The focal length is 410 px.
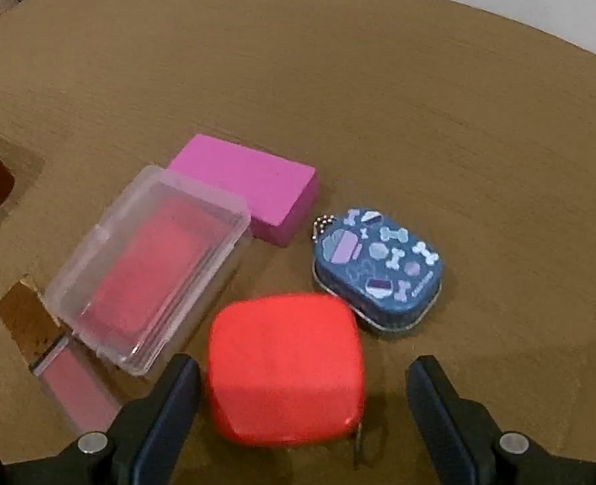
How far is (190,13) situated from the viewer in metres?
0.285

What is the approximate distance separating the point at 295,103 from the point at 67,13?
344 mm

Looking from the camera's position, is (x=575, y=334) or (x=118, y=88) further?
(x=118, y=88)

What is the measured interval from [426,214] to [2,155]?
0.250 m

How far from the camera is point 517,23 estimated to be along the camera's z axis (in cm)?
24.4

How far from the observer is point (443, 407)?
0.279 feet

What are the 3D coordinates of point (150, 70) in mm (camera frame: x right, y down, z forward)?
(-95, -110, 236)

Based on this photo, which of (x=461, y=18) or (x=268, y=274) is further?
(x=461, y=18)

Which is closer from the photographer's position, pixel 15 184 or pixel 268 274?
pixel 268 274

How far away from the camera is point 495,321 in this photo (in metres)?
0.126

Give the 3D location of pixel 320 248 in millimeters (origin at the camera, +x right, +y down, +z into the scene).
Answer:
(7, 2, 137)

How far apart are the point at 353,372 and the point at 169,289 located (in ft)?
0.223

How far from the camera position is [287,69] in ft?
0.717

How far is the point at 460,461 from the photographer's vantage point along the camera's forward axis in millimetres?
70

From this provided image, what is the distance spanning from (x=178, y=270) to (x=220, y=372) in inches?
1.67

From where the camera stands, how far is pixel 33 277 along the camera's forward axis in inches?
6.04

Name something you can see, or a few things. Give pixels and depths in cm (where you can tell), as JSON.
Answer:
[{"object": "clear plastic case", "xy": [153, 269]}, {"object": "red rounded square case", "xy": [287, 367], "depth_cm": 11.5}, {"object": "blue patterned tin", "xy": [380, 272], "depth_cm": 12.9}, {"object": "gold-and-pink bar", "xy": [56, 357], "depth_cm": 12.8}, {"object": "pink box", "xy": [253, 185], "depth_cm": 16.1}]

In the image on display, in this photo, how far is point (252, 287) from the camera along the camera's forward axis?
0.145 m
